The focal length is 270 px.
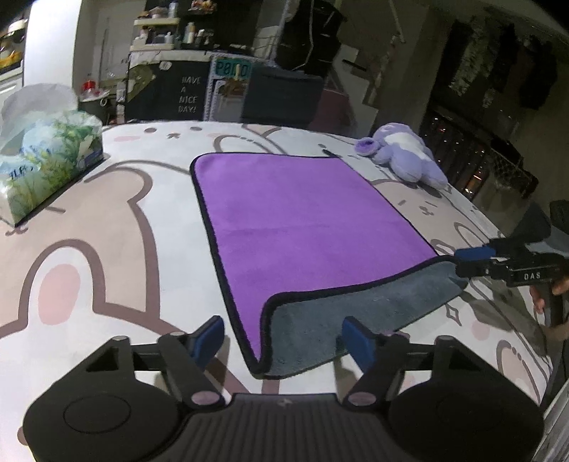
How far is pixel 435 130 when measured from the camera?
7.859ft

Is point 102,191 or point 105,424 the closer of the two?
point 105,424

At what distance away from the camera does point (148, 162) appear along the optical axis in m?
0.320

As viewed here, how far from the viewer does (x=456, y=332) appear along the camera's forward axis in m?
0.239

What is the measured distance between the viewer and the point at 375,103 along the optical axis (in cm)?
213.3

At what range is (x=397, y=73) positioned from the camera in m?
2.242

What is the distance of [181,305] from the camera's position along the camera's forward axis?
0.614ft

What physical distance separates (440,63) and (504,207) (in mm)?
1820

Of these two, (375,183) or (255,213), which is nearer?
(255,213)

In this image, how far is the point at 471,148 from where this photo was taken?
2.058 meters

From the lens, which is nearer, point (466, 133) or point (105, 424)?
point (105, 424)

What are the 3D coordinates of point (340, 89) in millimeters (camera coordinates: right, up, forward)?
(479, 1441, 1880)

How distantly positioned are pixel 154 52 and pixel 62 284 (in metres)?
1.956

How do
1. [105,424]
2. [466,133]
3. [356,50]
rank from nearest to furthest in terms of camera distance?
[105,424] < [356,50] < [466,133]

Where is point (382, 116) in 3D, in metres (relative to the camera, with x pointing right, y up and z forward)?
(1.181, 1.702, 2.678)

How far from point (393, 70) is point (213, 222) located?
10.234ft

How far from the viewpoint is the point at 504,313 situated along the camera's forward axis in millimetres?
289

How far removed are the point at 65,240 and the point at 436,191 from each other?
68.9cm

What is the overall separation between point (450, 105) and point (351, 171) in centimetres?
280.4

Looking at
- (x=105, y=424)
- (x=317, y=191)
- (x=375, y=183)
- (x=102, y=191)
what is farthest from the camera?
(x=375, y=183)

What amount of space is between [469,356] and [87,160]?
0.418 metres

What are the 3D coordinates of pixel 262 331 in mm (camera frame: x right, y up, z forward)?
(-13, -44, 159)

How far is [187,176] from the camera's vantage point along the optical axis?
314 mm
